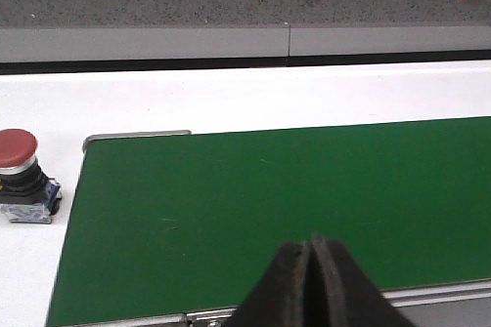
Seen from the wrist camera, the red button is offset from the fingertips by 209 mm to the left.
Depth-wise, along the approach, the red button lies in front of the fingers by 243 mm.
